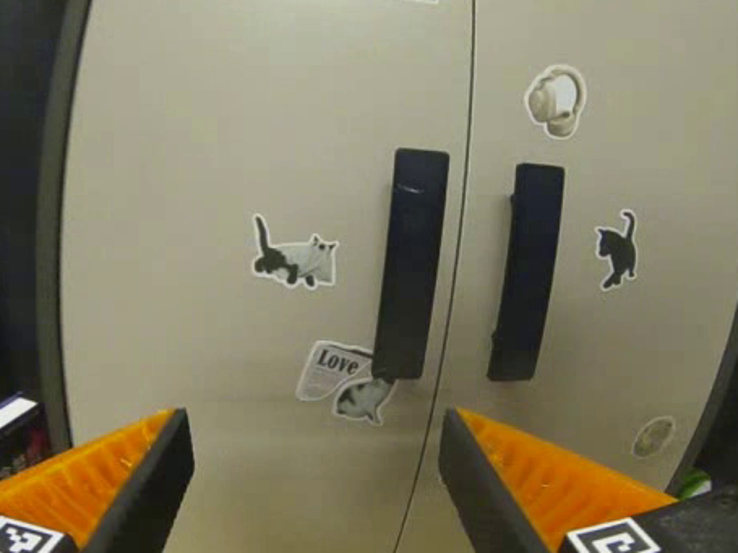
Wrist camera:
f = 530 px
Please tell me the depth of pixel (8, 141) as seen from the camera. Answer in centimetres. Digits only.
54.8
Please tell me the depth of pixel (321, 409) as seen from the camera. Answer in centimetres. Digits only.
30.5
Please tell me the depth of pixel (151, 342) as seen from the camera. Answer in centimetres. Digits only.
28.4
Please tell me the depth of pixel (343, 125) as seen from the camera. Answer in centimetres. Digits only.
26.9
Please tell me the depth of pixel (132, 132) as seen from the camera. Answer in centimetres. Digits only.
25.5
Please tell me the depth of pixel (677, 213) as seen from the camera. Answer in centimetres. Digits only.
30.7
